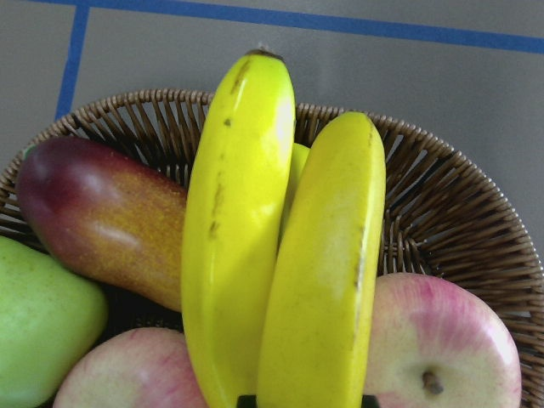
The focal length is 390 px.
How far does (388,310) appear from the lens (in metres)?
0.16

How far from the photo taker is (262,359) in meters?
0.13

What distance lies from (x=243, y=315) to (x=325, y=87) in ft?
0.55

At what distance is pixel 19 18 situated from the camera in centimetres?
27.4

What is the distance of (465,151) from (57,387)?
26.0 centimetres

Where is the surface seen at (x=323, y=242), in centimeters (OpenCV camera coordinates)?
(1.8, 1.4, 13.9)

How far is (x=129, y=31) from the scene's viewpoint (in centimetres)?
26.7

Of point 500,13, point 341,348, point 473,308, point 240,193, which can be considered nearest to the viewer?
point 341,348

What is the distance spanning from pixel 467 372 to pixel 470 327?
17 mm

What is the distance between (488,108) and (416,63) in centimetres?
5.3

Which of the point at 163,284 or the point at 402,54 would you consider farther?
the point at 402,54

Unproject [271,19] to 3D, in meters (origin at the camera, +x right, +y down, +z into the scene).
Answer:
(0.000, -0.122, 0.261)

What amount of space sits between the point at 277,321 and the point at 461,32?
0.750 feet

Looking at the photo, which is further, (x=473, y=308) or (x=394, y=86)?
(x=394, y=86)

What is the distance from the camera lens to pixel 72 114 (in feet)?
0.72

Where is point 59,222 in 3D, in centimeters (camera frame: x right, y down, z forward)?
(-10.4, 1.0, 19.0)

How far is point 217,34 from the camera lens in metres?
0.26

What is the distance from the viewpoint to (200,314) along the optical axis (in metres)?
0.15

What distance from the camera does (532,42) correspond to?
0.814ft

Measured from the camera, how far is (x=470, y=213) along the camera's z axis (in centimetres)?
21.1

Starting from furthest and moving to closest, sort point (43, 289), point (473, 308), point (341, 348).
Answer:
1. point (43, 289)
2. point (473, 308)
3. point (341, 348)

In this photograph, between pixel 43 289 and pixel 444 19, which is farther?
pixel 444 19

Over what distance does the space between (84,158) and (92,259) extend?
0.05 meters
